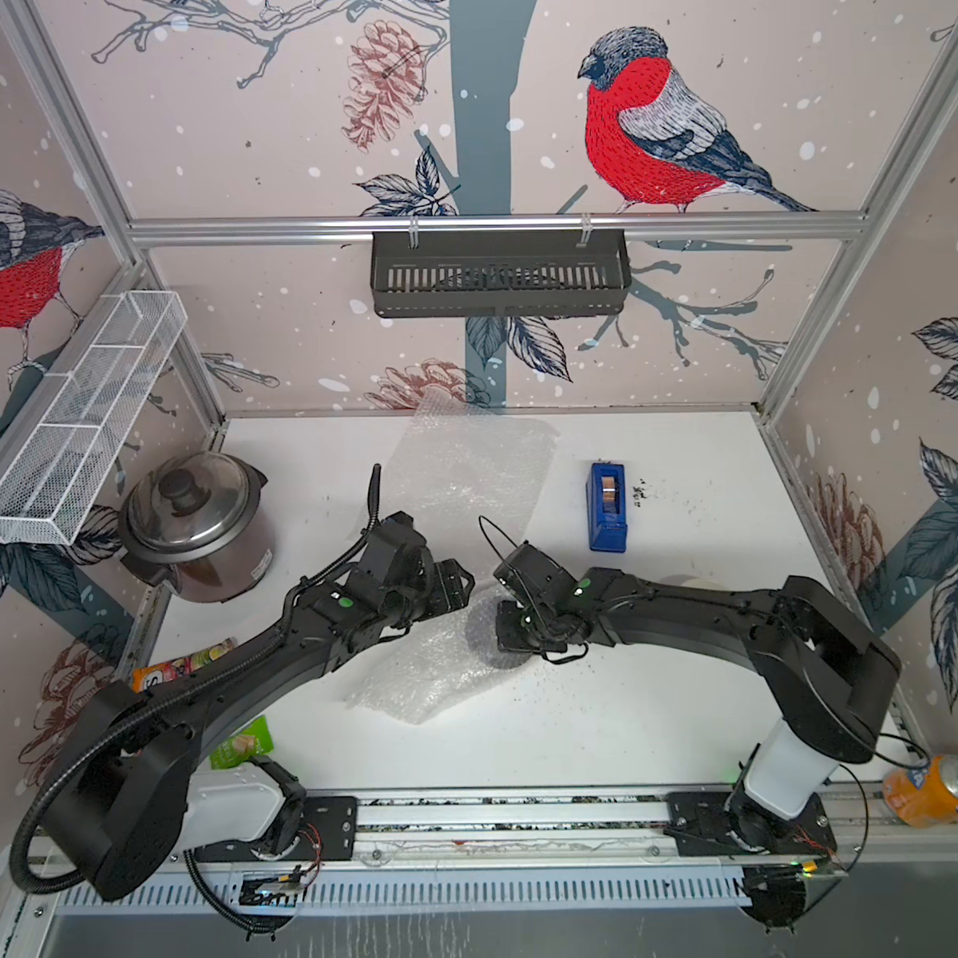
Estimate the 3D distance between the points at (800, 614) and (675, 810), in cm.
39.6
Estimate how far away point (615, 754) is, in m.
0.816
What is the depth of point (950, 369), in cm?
77.6
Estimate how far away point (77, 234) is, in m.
0.868
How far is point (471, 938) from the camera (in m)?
0.680
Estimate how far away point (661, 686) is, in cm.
86.9
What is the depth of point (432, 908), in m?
0.698
